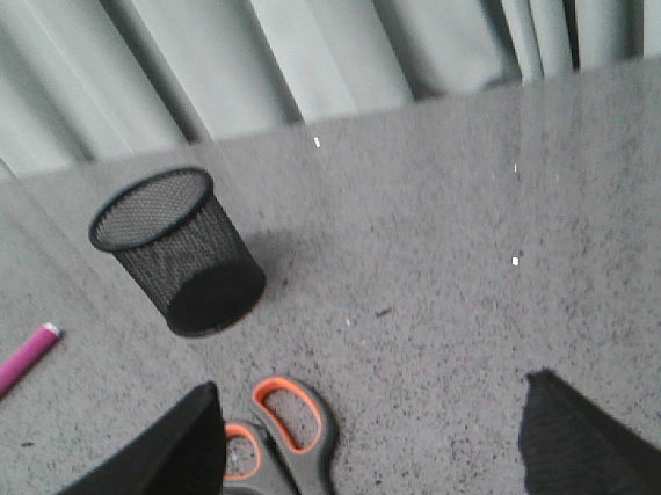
viewer distance to the scissors at pixel (290,458) (centimetres)	31
claw alignment to the scissors at pixel (290,458) (centimetres)	left 4, down 14
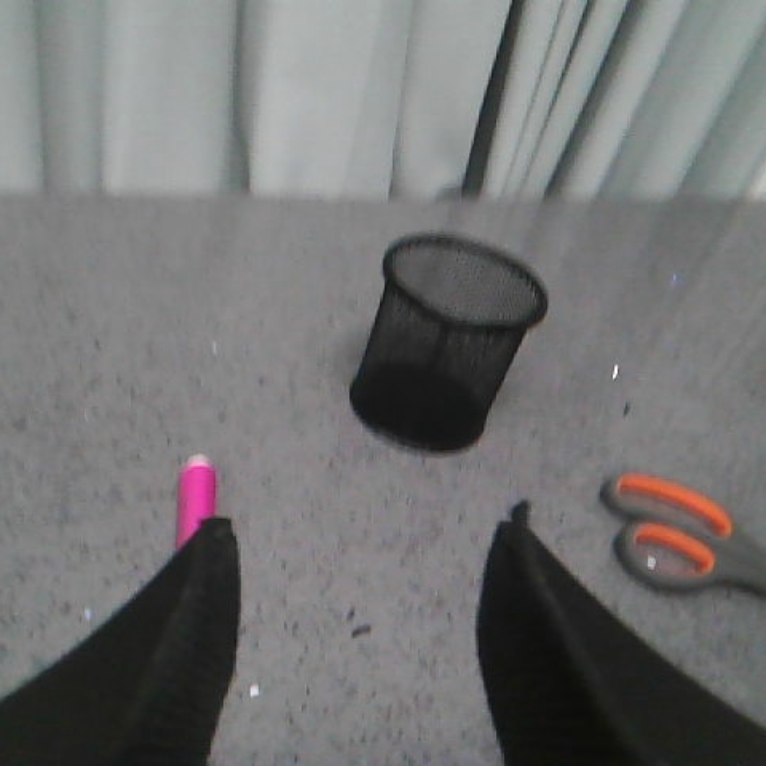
viewer distance to the pen at pixel (195,503) (centimetres)	35
